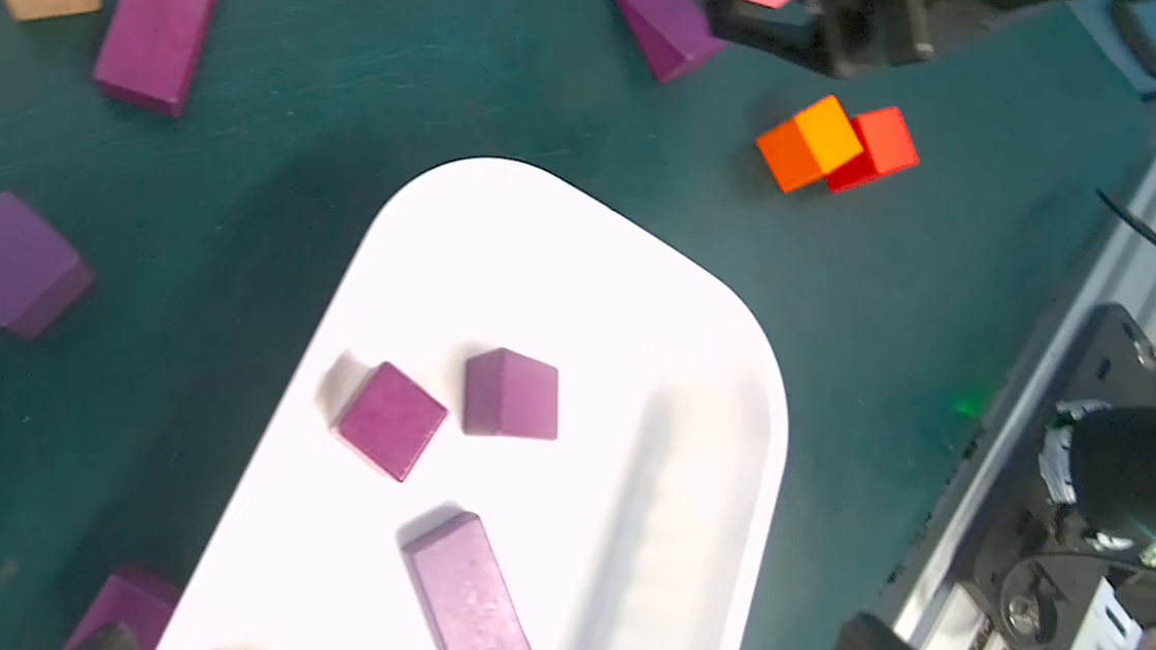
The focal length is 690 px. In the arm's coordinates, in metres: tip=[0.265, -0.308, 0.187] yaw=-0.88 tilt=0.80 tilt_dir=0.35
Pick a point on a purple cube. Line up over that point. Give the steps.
Purple cube: at (10, 265)
Going straight down, the gripper lands at: (329, 518)
Gap right in the picture ≈ -0.103 m
Gap up in the picture ≈ 0.072 m
Picture right, in the arm's axes = (cos(yaw), sin(yaw)) = (cos(-0.88), sin(-0.88)) = (0.637, -0.771)
Picture up, in the arm's axes = (-sin(yaw), cos(yaw)) = (0.771, 0.637)
Move = gap right × picture right + gap up × picture up = -0.103 × (0.637, -0.771) + 0.072 × (0.771, 0.637) = (-0.010, 0.125) m
New position = tip + move = (0.265, -0.308) + (-0.010, 0.125) = (0.255, -0.183) m
Distance to move = √((-0.010)² + 0.125²) = 0.125 m
Lined up before the move (within 0.02 m)? 0.125 ≥ 0.02, so no
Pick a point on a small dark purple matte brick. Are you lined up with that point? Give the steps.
Small dark purple matte brick: at (512, 385)
Going straight down, the gripper lands at: (329, 518)
Gap right in the picture ≈ 0.061 m
Gap up in the picture ≈ 0.043 m
Picture right, in the arm's axes = (cos(yaw), sin(yaw)) = (cos(-0.88), sin(-0.88)) = (0.637, -0.771)
Picture up, in the arm's axes = (-sin(yaw), cos(yaw)) = (0.771, 0.637)
Move = gap right × picture right + gap up × picture up = 0.061 × (0.637, -0.771) + 0.043 × (0.771, 0.637) = (0.072, -0.020) m
New position = tip + move = (0.265, -0.308) + (0.072, -0.020) = (0.337, -0.328) m
Distance to move = √(0.072² + (-0.020)²) = 0.075 m
Lined up (within 0.02 m)? 0.075 ≥ 0.02, so no
